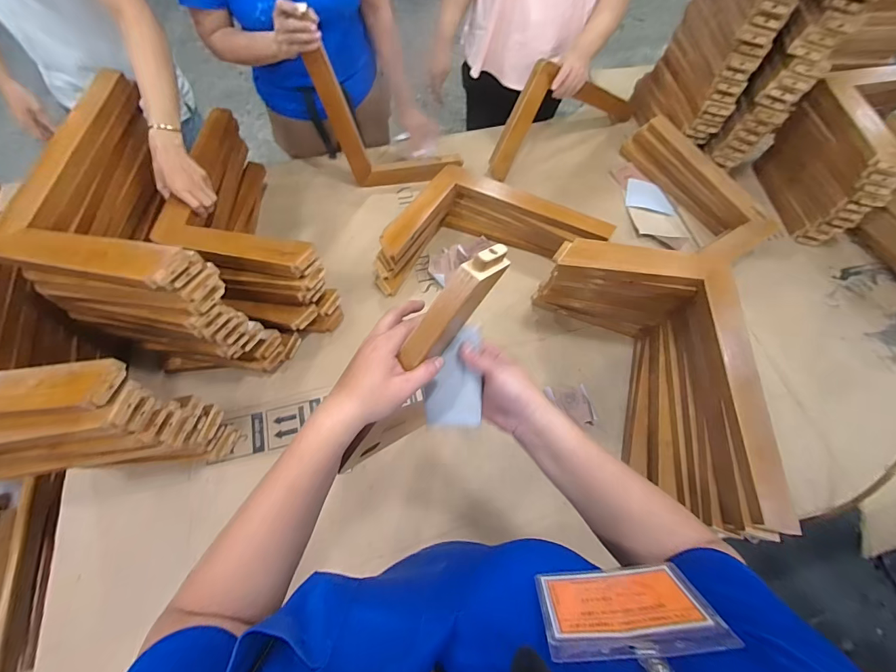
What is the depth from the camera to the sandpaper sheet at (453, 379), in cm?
45.0
